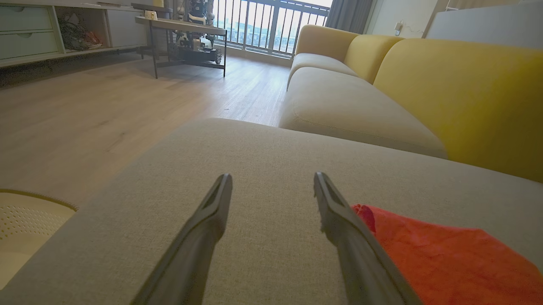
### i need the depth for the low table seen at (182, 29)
177 centimeters

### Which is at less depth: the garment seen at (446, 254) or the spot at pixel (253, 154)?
The garment seen at (446, 254)

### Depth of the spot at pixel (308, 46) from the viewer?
266 centimeters

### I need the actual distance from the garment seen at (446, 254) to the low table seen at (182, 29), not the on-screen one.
222 centimeters

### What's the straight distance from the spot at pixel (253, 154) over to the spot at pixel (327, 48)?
274 centimeters

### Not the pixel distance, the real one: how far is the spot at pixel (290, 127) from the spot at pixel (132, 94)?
138 centimeters

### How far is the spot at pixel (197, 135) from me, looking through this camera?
41 centimeters

